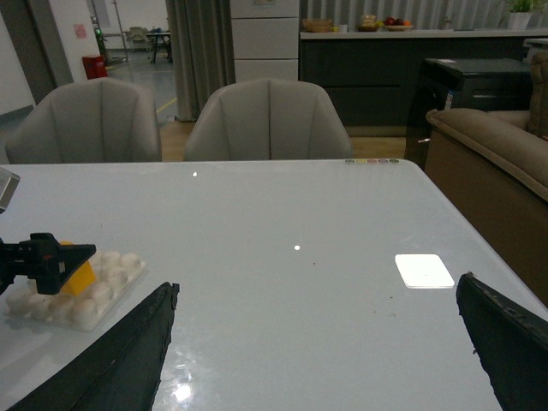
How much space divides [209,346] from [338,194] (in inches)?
17.42

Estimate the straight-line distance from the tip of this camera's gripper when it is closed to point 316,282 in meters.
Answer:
0.402

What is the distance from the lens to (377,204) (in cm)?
69.2

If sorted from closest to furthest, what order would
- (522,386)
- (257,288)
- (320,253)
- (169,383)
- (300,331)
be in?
(522,386) < (169,383) < (300,331) < (257,288) < (320,253)

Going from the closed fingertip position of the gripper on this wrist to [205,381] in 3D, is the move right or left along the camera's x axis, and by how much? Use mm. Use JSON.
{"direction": "left", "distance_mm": 80}

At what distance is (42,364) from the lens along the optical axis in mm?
372

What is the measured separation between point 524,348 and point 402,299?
1.351ft

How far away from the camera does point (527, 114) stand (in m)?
1.511

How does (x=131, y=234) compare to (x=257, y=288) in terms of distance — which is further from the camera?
(x=131, y=234)

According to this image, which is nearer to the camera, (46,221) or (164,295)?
(164,295)

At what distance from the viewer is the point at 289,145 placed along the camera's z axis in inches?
40.09

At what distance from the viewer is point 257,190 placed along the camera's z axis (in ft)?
2.474

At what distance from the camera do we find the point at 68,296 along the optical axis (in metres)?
0.421

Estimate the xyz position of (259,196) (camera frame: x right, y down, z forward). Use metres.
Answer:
(-0.031, -0.028, 0.729)

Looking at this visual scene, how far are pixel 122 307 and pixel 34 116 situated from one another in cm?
87.8

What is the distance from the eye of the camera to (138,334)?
0.078 metres

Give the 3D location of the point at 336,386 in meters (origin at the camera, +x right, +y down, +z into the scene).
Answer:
(0.065, 0.183, 0.351)

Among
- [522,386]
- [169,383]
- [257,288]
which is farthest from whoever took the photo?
[257,288]

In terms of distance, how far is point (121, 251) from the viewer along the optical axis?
0.556 meters

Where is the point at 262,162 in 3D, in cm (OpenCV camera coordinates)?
(-3.1, -12.3, 88.7)

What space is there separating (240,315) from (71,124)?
918 mm

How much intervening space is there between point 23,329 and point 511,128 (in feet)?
4.792

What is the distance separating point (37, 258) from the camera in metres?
0.346

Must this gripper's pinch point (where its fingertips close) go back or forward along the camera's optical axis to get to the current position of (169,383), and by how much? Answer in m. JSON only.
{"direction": "forward", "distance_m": 0.254}

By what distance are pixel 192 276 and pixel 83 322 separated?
14.9cm

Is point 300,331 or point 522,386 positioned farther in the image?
point 300,331

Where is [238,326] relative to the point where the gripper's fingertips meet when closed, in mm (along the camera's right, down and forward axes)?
(-52, 122, 319)
